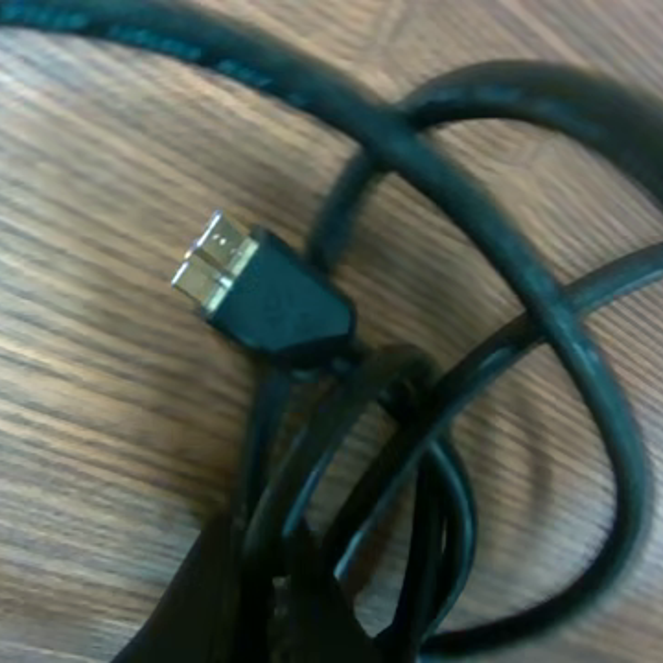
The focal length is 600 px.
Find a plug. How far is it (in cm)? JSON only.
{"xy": [266, 297], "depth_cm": 8.5}
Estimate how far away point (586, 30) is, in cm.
11.0
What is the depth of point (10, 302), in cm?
8.9
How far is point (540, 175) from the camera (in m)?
0.114
